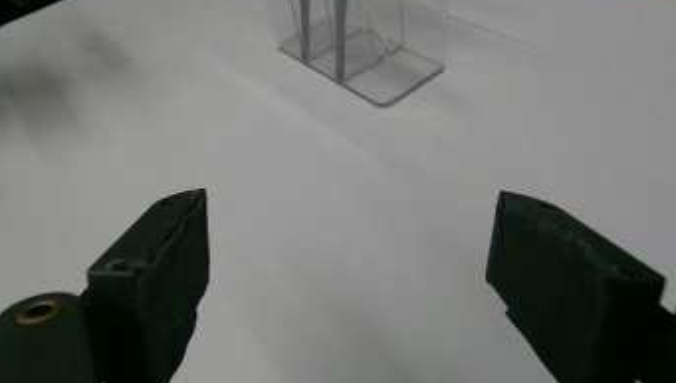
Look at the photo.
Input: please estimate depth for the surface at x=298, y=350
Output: About 180 millimetres from the camera.
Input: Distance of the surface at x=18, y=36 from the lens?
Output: The depth is 465 millimetres.
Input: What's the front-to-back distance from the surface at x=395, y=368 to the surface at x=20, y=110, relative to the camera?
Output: About 186 millimetres.
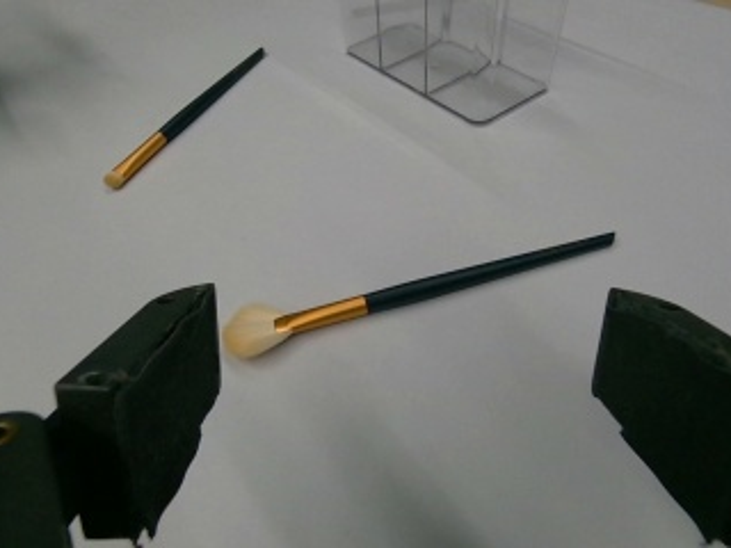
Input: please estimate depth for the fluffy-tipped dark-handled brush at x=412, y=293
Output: About 192 millimetres from the camera.
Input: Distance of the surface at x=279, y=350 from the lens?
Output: The depth is 186 millimetres.
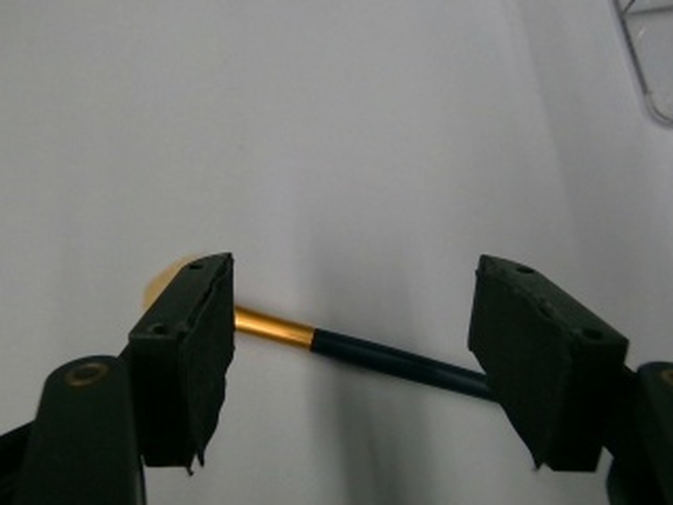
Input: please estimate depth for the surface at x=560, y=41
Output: About 163 millimetres from the camera.
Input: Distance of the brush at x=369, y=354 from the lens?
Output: The depth is 133 millimetres.
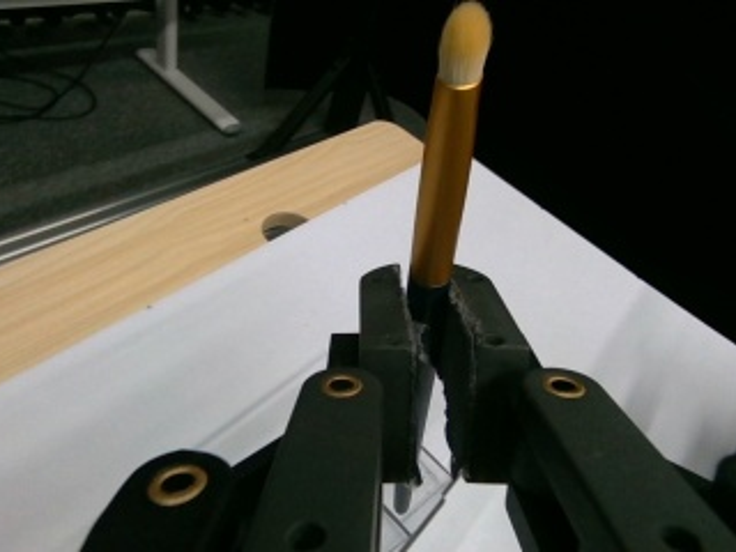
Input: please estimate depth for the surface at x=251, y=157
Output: About 1525 millimetres from the camera.
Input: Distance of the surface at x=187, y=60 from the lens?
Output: The depth is 1802 millimetres.
